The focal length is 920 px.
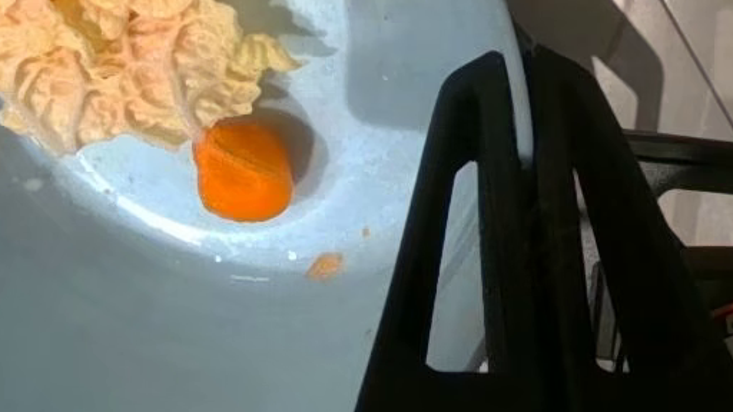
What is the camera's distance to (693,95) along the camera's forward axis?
76.6 centimetres

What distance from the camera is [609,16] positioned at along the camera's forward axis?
2.479ft

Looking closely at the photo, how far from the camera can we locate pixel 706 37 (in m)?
0.743

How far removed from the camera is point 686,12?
73.7 cm

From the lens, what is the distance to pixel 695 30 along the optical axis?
2.437ft
